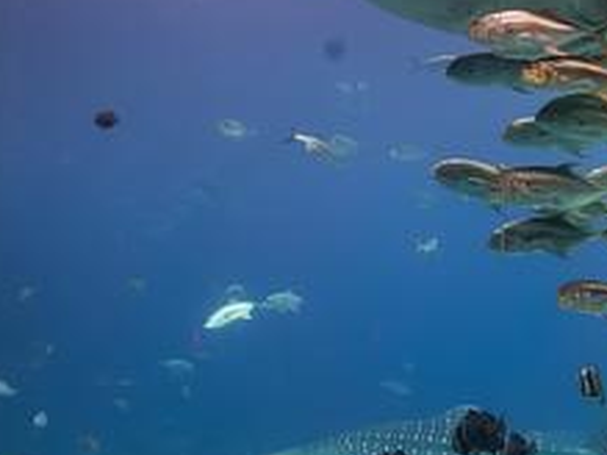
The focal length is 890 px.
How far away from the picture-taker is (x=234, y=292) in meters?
22.1

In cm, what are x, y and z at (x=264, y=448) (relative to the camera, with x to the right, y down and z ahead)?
(-201, 1287, 5258)

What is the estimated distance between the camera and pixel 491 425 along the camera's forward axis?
7946 mm

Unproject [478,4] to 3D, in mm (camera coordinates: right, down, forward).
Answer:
(987, -1235, 4971)

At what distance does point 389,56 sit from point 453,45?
219 inches

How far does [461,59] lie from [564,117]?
34.6 inches

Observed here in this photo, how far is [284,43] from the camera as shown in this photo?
4904cm

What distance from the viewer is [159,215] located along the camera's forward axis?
72.5 meters

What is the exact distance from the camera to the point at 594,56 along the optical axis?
19.5ft

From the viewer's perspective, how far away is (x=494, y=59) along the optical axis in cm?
633

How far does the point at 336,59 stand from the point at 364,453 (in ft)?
110

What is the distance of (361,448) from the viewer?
20.5 metres

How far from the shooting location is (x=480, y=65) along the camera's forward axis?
6468 millimetres

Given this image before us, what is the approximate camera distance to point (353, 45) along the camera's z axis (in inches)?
1901

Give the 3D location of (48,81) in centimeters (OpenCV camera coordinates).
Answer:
(-1584, -921, 6365)
